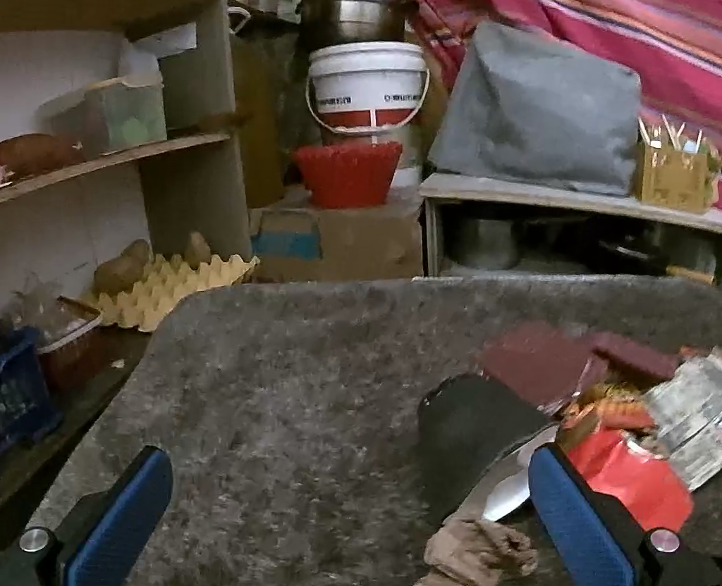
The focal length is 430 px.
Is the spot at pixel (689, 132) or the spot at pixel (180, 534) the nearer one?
The spot at pixel (180, 534)
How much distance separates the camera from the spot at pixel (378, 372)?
37.0 cm
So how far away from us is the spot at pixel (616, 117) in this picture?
75.8 cm
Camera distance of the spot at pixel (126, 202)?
84.0 cm
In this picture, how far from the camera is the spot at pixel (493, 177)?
97.4 cm
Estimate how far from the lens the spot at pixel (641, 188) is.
76.7 cm
